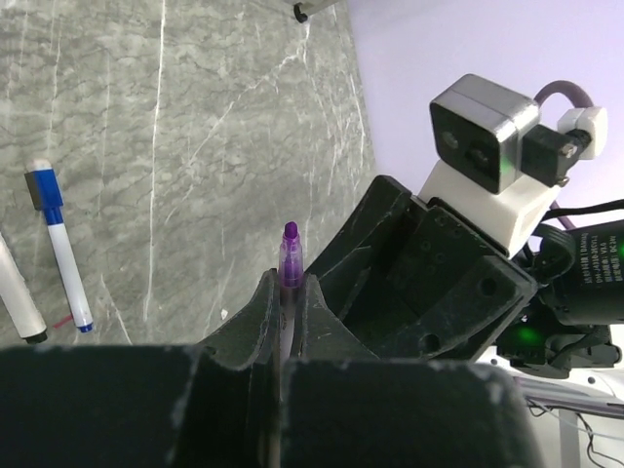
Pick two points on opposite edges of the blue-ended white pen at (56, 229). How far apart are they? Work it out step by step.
Physical size ≈ 11.0 cm
Edge pixels: (35, 160), (87, 331)
Size in the image = sqrt((87 - 35)^2 + (331 - 160)^2) = 179 px
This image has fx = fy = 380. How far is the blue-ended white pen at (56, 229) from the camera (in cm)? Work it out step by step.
Depth = focal length * physical size / size in the image = 380 * 11.0 / 179 = 23.4 cm
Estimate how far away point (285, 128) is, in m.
0.455
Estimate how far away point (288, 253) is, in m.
0.134
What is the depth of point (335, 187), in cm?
55.2
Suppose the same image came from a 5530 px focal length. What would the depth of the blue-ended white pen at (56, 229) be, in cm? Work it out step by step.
Depth = focal length * physical size / size in the image = 5530 * 11.0 / 179 = 339.8 cm
